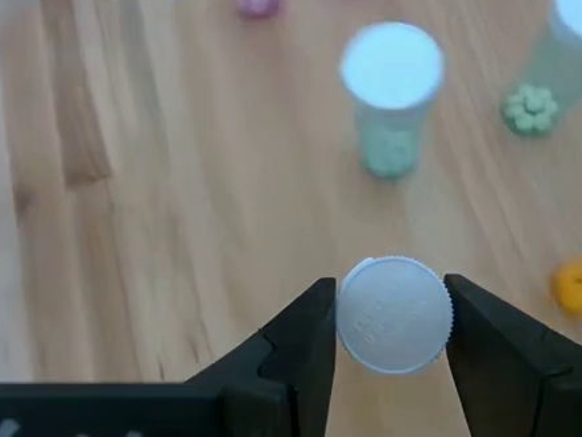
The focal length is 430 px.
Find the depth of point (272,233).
17 cm
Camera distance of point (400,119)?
12 cm
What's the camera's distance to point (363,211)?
17 cm
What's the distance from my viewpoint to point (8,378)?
34 cm
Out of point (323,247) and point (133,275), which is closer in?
point (323,247)
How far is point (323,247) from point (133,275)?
22 cm
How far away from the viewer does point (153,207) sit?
35 cm
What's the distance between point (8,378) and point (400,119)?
35 cm
